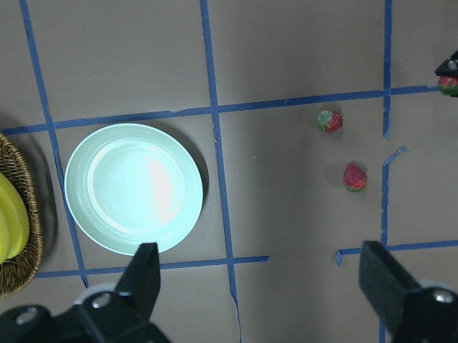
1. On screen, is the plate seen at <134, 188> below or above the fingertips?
above
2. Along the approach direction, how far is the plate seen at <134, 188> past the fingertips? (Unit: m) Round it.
0.32
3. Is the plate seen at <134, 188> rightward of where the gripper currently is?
no
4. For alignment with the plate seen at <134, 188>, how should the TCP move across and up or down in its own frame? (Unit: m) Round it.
left 0.17 / down 0.06
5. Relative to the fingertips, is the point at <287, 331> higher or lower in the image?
lower
